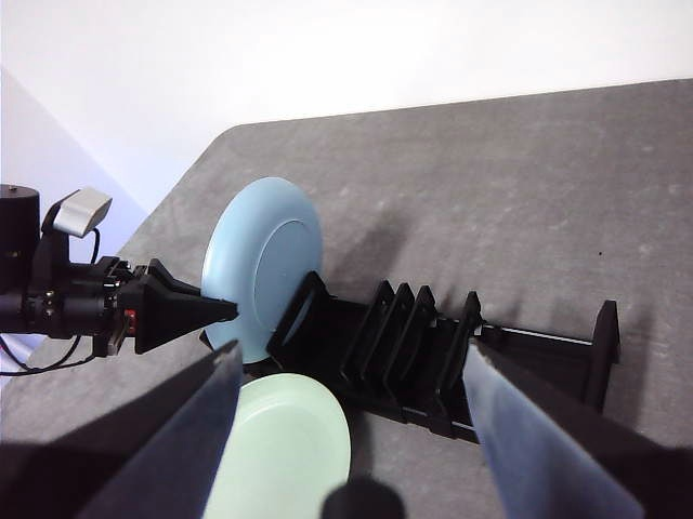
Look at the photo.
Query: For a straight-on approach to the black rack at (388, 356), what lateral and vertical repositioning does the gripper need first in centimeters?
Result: To aim the arm at the black rack, jog it 3 cm right and 17 cm down.
